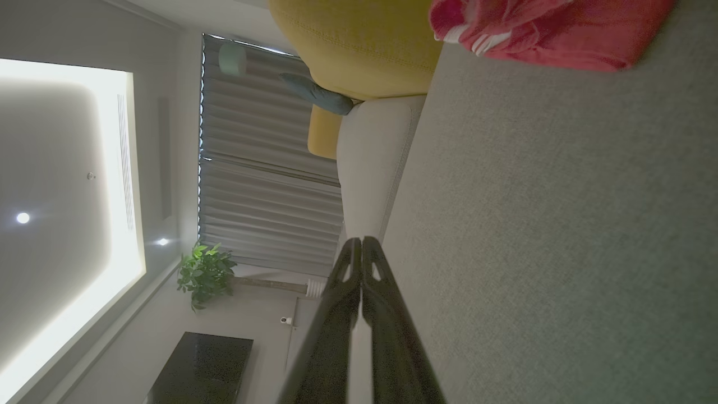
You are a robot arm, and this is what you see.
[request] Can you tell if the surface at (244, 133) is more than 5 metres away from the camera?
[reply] No
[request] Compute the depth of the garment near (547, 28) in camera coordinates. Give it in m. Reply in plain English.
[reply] Measured from the camera, the garment near (547, 28) is 0.16 metres away.
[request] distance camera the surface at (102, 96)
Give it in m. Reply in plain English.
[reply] The photo places the surface at (102, 96) at a depth of 2.24 metres.
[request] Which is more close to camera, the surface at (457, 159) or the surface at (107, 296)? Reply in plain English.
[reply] For the surface at (457, 159) versus the surface at (107, 296), closer to the camera is the surface at (457, 159).
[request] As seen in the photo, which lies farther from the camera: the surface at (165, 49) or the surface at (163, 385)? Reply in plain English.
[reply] Of the surface at (165, 49) and the surface at (163, 385), the camera is farther from the surface at (165, 49).
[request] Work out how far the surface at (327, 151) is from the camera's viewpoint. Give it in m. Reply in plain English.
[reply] The z-distance from the camera to the surface at (327, 151) is 2.91 metres.
